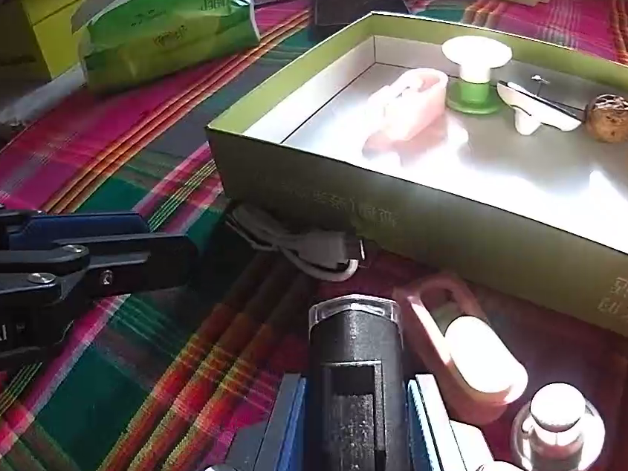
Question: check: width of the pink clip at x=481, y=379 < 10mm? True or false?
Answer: False

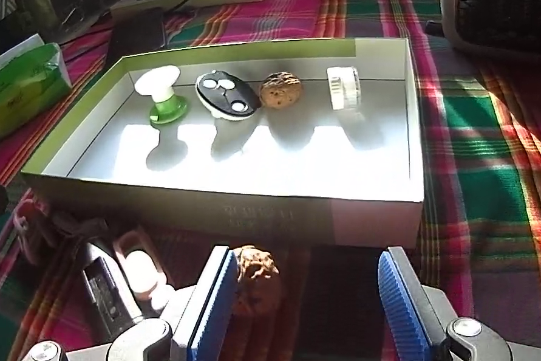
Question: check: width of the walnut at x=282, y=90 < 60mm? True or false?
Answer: True

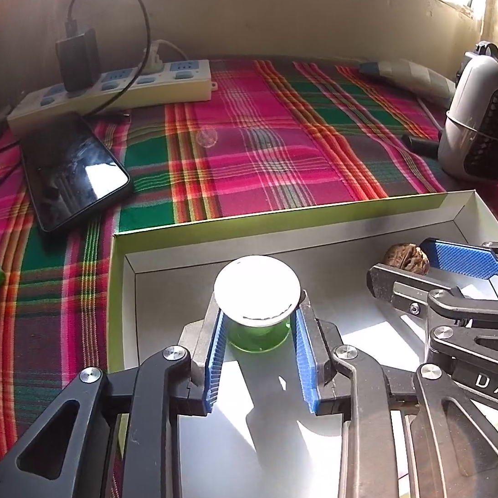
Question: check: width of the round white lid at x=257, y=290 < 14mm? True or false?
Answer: False

